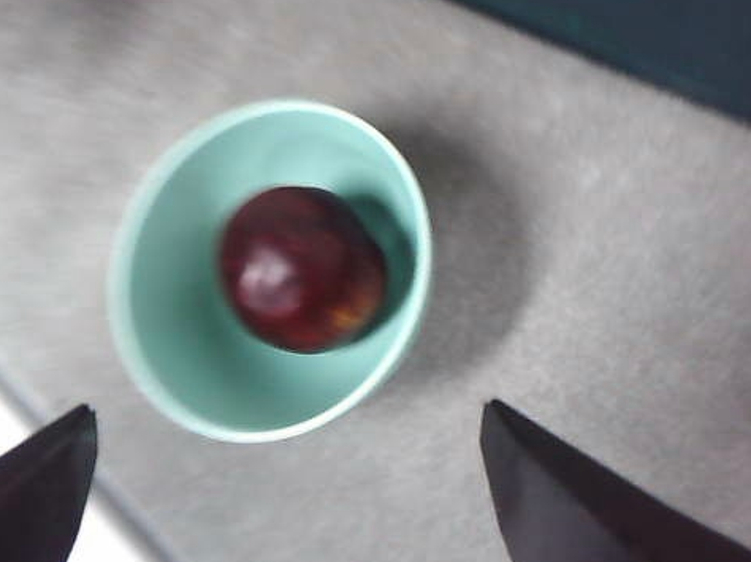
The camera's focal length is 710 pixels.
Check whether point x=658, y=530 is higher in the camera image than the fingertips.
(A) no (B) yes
A

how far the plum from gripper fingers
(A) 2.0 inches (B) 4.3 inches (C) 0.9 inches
B

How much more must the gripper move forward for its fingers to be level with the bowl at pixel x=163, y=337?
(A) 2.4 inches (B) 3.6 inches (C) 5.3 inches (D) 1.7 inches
C

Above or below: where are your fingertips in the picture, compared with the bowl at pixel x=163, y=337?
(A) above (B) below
B

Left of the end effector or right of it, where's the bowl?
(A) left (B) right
A

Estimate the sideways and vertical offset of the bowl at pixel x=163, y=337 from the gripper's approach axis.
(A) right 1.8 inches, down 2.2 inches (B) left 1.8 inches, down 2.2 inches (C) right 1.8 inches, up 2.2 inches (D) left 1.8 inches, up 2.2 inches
B

